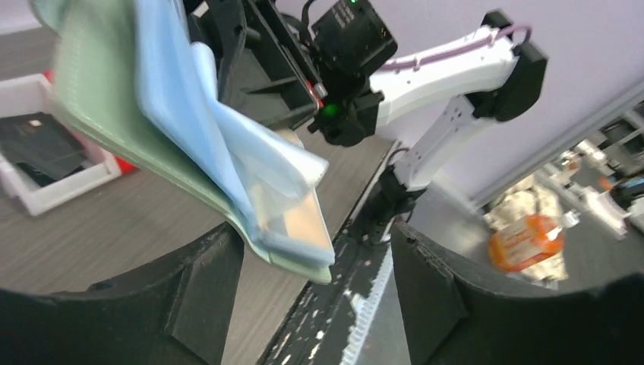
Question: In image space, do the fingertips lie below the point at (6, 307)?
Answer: No

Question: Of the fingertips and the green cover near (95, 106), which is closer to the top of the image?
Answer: The green cover near (95, 106)

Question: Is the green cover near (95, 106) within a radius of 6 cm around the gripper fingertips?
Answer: No

